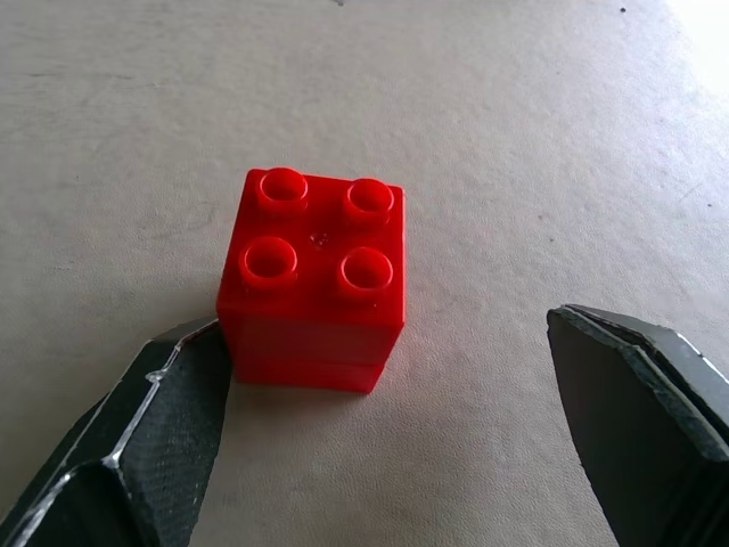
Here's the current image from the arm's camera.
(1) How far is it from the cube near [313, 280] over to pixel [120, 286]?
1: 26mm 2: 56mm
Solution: 2
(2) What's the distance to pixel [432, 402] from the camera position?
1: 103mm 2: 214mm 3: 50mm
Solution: 1
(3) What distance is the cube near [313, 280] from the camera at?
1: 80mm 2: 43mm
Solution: 1
